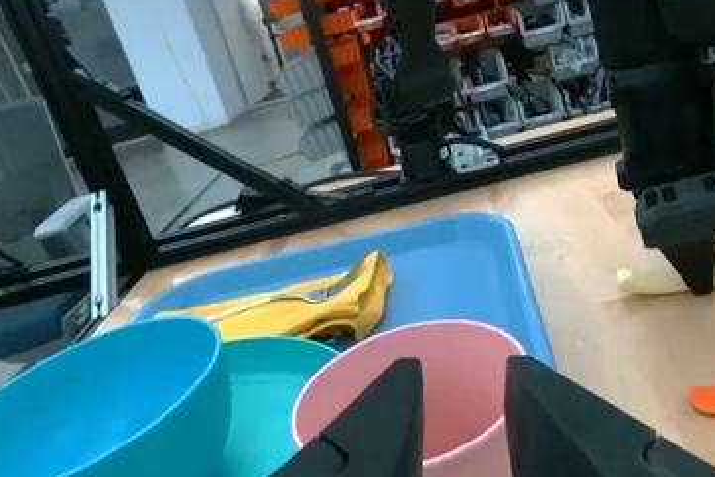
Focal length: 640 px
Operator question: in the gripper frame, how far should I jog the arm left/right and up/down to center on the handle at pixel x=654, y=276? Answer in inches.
right 6.3 in / down 3.8 in
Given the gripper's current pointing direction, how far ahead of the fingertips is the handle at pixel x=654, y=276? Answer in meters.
0.298 m
